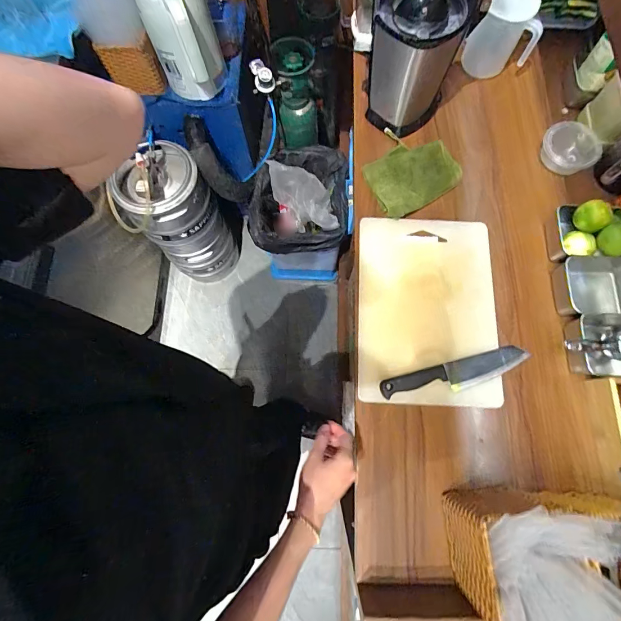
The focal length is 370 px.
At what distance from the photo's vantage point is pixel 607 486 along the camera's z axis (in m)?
0.575

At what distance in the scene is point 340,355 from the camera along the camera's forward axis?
147.3 centimetres

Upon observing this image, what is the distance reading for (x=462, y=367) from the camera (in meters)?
0.637

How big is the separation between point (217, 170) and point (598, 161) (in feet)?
3.139

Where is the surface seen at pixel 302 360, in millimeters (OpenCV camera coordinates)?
(-28, 199, 1500)

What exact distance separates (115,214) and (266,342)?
0.729 metres

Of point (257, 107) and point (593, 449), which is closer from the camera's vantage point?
point (593, 449)

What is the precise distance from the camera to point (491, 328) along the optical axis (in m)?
0.655

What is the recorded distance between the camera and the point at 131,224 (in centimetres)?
108.2

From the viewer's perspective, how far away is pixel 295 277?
155.2cm

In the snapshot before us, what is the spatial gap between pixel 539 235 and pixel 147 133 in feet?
3.460

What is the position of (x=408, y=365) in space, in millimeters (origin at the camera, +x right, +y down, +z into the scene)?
(173, 97, 647)

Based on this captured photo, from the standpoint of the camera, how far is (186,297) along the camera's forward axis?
156.7 cm

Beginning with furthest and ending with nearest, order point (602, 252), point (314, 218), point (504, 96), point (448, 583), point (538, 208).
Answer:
point (314, 218), point (504, 96), point (538, 208), point (602, 252), point (448, 583)

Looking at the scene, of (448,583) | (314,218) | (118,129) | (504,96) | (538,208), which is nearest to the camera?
(118,129)

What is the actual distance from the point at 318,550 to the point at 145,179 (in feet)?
4.232

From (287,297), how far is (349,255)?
0.335m

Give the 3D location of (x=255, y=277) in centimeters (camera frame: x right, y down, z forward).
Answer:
(-23.0, -14.5, 156.3)

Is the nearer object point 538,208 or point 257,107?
point 538,208

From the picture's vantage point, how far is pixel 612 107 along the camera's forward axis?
2.182 feet

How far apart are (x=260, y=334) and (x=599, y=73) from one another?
4.270 ft

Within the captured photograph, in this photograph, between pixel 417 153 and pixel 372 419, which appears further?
pixel 417 153

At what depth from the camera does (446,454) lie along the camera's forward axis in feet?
2.026
